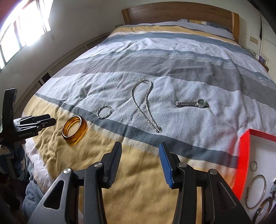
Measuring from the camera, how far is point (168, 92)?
0.250 meters

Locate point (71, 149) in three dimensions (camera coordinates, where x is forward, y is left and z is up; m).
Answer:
(0.201, 0.159, -0.074)

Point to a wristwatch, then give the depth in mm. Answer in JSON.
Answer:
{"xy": [191, 103], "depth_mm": 215}

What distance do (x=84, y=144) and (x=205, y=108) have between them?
0.271 meters

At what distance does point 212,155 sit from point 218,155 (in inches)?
0.48

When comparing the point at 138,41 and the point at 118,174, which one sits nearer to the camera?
the point at 118,174

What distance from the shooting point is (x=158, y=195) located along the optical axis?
12.9cm

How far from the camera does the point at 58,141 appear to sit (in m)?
0.217

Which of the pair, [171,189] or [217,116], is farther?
[217,116]

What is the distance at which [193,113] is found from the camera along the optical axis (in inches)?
7.83

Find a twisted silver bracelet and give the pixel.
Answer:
(105, 112)

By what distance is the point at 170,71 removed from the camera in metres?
0.300

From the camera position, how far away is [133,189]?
0.463 ft

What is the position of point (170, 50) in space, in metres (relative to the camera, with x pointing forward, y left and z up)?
(0.425, -0.147, 0.321)

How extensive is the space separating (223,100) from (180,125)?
0.135 meters

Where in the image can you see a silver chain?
(146, 107)

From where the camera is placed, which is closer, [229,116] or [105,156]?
[105,156]

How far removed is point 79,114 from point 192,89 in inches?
12.04

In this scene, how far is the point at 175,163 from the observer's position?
0.081 meters

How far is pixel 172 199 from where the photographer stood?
118mm

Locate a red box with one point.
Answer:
(243,155)
